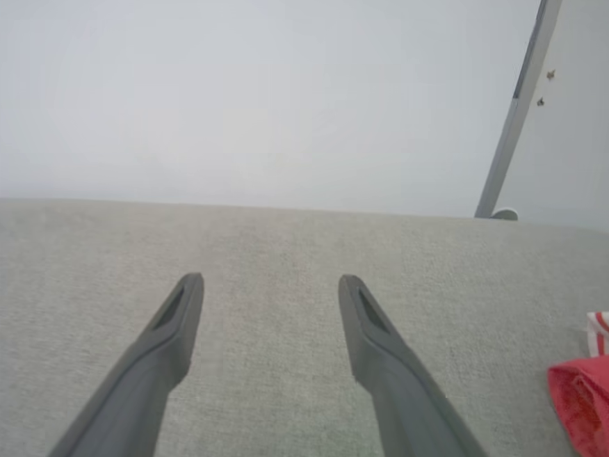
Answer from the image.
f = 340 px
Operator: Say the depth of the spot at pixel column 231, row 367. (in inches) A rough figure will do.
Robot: 8 in.
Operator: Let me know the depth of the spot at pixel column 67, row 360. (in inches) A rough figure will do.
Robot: 8 in.
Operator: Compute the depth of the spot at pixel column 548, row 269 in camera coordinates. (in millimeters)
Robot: 310 mm.
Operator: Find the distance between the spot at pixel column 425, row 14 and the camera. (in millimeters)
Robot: 454 mm.
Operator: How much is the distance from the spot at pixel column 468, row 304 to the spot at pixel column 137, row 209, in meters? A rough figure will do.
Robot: 0.36 m.
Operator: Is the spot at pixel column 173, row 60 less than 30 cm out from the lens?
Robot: No.
